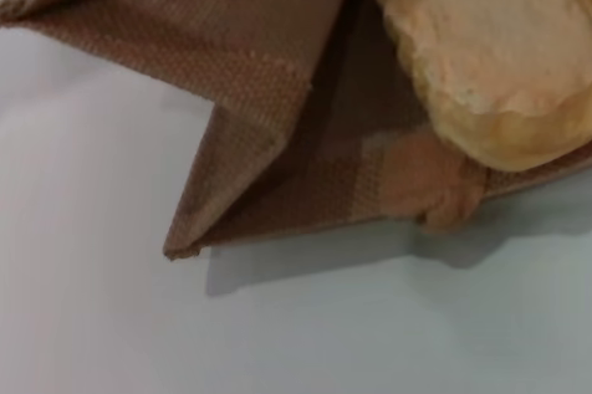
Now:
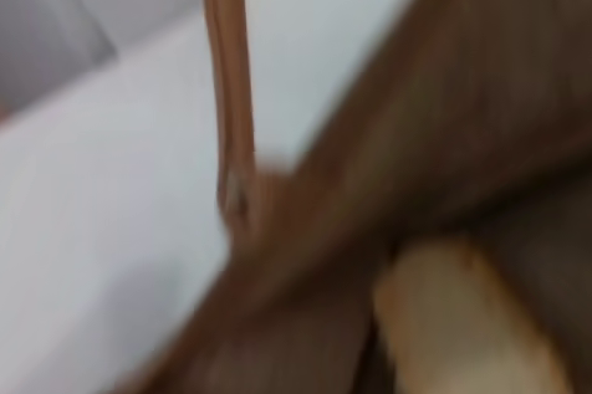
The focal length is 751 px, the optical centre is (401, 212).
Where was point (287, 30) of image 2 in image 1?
out of view
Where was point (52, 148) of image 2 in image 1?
out of view
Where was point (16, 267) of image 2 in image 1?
out of view
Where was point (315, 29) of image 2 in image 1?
out of view
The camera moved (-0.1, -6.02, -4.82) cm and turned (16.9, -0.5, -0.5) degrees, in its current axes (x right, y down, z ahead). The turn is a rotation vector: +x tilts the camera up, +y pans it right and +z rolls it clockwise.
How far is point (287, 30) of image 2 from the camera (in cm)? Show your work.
Same point in image 1: out of view, so can't triangulate
Depth by eye ≈ 72.9 cm
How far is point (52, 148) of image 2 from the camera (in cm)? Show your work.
Same point in image 1: out of view, so can't triangulate
Depth by eye ≈ 68.7 cm
